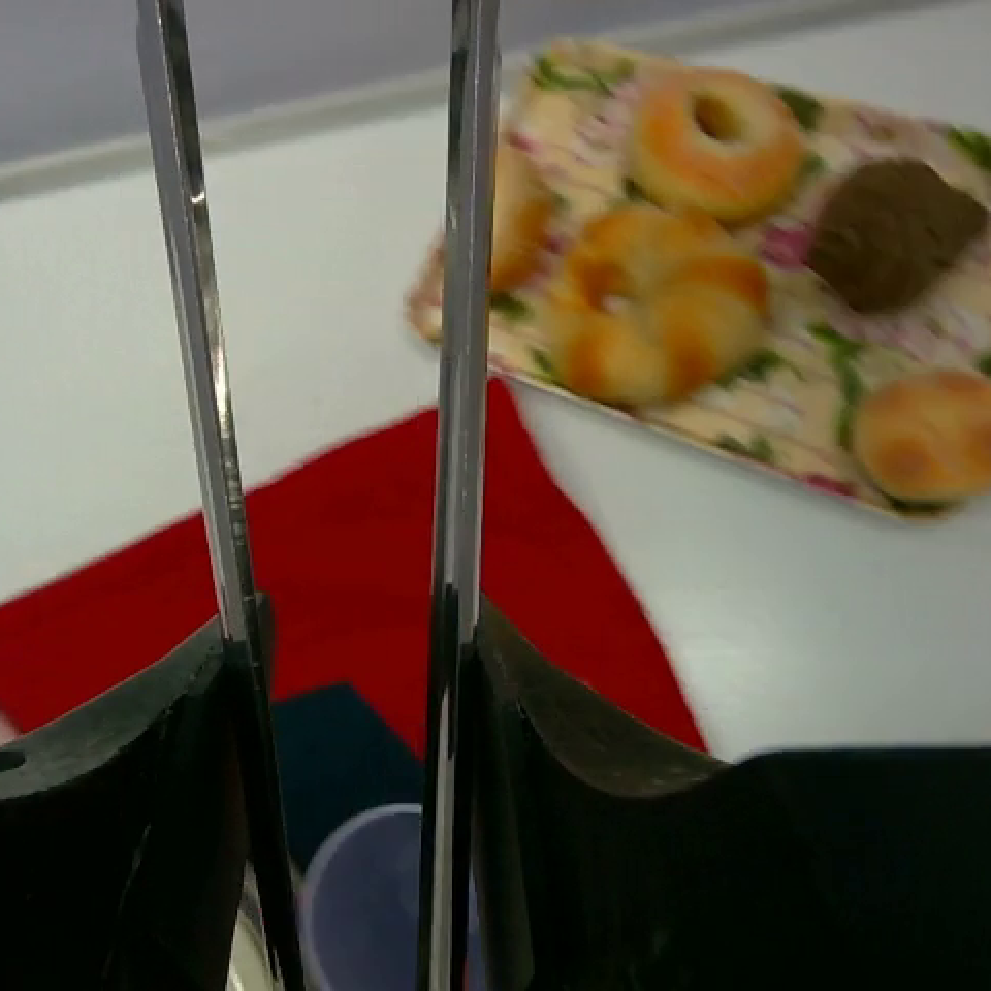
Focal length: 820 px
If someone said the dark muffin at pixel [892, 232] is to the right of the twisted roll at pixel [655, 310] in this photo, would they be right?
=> Yes
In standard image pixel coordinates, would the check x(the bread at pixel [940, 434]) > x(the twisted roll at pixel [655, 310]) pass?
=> Yes
